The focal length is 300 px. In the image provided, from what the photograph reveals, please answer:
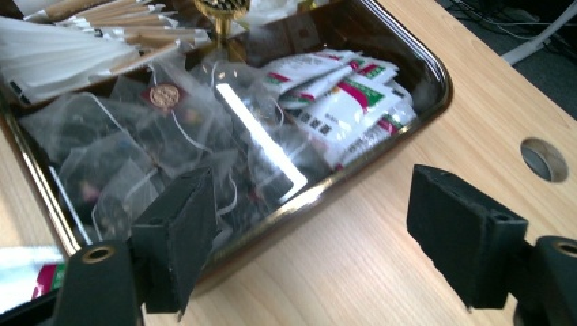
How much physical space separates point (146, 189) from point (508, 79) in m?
0.381

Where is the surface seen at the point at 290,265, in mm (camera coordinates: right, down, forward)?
(2, 67, 193)

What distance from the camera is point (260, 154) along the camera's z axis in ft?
0.539

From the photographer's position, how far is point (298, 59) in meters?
0.233

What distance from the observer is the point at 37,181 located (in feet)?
0.423

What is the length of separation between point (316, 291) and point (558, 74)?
193.6cm

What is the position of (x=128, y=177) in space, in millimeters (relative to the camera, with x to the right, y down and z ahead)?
(-78, 7, 144)

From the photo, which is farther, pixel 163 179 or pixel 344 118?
pixel 344 118

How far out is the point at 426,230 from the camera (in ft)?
0.291

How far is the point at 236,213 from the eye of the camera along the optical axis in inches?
5.99

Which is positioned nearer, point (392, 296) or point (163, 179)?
point (163, 179)

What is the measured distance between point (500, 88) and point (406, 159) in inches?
6.53

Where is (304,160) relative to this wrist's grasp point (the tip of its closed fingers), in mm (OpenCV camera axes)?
(0, -8, 54)

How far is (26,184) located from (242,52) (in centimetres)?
16.2

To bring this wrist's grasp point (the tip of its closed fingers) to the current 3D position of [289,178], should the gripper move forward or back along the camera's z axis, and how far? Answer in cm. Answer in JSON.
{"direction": "forward", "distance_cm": 5.0}

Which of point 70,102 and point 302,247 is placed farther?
point 302,247

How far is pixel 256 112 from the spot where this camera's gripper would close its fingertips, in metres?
0.078

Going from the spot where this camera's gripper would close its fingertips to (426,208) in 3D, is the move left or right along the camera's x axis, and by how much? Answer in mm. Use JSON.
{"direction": "right", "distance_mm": 33}

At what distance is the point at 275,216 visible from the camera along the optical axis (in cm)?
14.2

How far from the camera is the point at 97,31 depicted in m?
0.180

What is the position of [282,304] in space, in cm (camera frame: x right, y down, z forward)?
(-0.3, 8.8, 18.1)

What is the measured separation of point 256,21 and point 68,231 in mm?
179

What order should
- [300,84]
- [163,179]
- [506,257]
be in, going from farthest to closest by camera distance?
[300,84] > [163,179] > [506,257]

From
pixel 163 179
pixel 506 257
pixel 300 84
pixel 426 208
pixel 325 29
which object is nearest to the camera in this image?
pixel 506 257

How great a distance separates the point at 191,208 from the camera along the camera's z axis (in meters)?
0.076

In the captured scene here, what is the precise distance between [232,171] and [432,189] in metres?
0.102

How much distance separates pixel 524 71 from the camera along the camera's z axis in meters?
1.435
